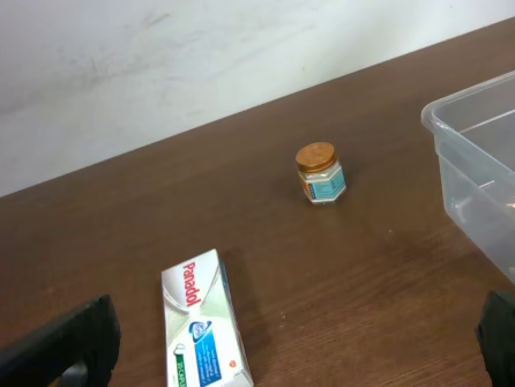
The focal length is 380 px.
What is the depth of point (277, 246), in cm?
35.0
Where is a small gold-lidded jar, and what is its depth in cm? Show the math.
Pixel: (318, 163)
Opposite edges: (312, 143), (329, 202)
Size in pixels = sqrt((329 - 312)**2 + (202 - 143)**2) = 61 px
Physical size ~ 6.2 cm
Depth = focal length * physical size / size in pixels = 380 * 6.2 / 61 = 38.6 cm
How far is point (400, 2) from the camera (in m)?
0.594
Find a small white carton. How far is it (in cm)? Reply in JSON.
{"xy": [204, 352], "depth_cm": 24.8}
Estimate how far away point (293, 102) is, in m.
0.595
